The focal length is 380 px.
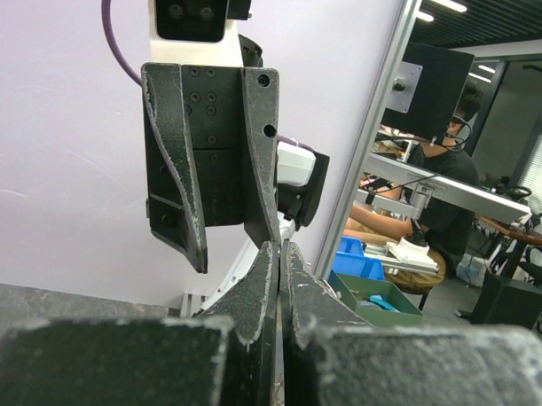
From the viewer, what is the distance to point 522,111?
4395 millimetres

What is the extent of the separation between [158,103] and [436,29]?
5.770 meters

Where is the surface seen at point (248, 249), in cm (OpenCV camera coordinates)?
(-3.3, 7.2, 59.2)

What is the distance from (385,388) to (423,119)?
97.4 centimetres

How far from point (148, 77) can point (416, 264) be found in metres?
1.367

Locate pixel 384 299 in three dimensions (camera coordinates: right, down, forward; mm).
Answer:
(323, 274, 1076)

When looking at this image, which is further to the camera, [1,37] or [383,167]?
[383,167]

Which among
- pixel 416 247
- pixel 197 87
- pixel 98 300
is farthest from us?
pixel 416 247

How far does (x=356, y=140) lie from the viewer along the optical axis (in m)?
0.818

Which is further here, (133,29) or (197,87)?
(133,29)

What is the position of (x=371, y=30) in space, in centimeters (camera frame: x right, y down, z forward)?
(20.1, -34.5, 75.6)

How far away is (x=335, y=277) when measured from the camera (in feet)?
3.308

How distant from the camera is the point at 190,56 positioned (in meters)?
0.241

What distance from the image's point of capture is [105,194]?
78.2cm

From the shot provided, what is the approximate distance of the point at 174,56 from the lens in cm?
23.9

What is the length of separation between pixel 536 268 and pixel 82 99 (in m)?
3.853

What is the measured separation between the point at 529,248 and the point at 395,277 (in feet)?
9.130

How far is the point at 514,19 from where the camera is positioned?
4122 millimetres

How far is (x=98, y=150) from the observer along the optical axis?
755 mm

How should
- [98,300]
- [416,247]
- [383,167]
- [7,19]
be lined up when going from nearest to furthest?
[7,19] → [98,300] → [383,167] → [416,247]

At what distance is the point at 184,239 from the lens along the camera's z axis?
0.212 metres

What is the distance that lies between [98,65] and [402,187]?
75.1 cm

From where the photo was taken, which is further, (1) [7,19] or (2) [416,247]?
(2) [416,247]
